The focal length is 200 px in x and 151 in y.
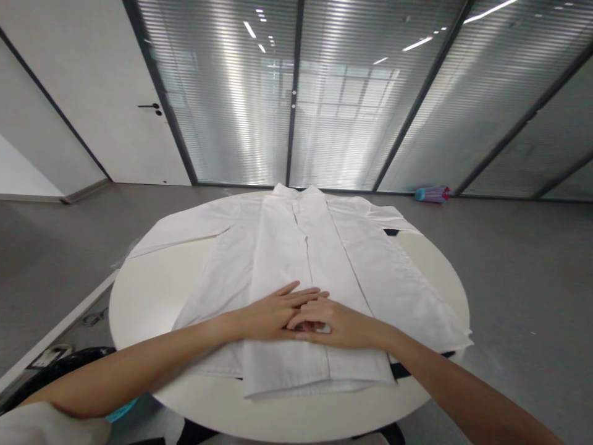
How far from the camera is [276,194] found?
0.718 m

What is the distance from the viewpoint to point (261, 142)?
4.999 m

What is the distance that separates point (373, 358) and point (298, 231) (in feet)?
1.201

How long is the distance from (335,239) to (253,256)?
22.7 centimetres

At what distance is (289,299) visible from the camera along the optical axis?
34.3 cm

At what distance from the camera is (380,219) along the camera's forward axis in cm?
64.7

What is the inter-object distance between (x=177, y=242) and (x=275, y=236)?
0.256m

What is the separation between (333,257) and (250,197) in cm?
42.3

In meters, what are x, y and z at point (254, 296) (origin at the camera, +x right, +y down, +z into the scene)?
(-0.083, 0.190, 0.379)

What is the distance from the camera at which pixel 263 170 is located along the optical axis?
17.483 ft

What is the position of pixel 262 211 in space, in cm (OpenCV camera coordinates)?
(-11.2, -4.9, 64.3)

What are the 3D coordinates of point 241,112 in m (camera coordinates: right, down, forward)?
(-0.940, -2.500, 3.351)

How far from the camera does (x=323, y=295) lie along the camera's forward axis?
1.223 feet

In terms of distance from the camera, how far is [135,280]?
0.409m

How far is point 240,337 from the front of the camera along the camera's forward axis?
0.303 meters

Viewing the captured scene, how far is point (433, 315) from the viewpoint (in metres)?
0.375
